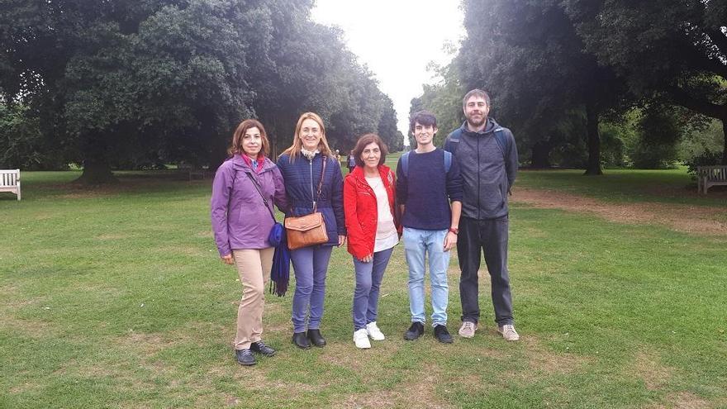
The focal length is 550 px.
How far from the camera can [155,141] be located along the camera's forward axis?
2223 centimetres

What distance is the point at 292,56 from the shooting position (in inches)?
893

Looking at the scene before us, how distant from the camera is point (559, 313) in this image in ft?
17.5

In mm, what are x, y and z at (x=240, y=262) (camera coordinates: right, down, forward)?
(-935, 441, 4156)

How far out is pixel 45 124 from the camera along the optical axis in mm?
20703

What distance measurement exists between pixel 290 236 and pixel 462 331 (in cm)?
176

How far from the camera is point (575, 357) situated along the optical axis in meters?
4.25

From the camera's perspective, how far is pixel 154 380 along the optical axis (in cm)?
389

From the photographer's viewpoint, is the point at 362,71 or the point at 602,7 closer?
the point at 602,7

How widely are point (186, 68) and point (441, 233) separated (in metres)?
14.3

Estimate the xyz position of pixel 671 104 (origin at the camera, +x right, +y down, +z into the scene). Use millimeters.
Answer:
(13558, -4404, 24031)

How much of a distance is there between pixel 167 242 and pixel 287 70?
14407 millimetres

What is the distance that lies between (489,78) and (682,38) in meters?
6.82

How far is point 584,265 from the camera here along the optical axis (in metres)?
7.39

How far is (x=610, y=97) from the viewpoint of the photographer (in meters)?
21.1

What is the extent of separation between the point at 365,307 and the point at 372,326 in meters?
0.24

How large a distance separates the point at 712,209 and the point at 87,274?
13.5 meters

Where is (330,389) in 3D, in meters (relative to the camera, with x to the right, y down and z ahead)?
(-0.23, 1.26, 3.71)

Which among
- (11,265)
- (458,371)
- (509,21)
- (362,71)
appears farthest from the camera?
(362,71)

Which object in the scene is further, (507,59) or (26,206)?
(507,59)

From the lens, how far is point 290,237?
425 centimetres

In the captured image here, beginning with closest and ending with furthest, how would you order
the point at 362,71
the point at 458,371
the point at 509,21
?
the point at 458,371 → the point at 509,21 → the point at 362,71

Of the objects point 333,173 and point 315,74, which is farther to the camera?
point 315,74
